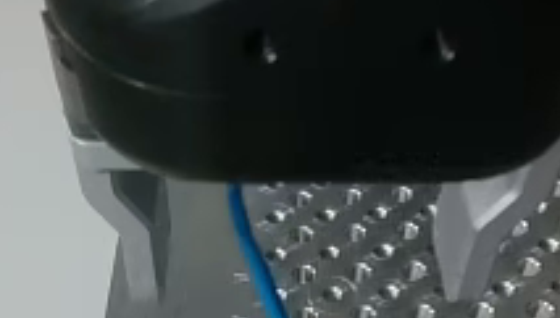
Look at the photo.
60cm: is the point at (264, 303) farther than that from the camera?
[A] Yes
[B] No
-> B
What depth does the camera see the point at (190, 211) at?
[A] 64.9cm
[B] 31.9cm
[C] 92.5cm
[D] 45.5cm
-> B
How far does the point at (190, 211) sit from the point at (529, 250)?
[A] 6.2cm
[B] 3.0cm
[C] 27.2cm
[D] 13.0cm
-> D
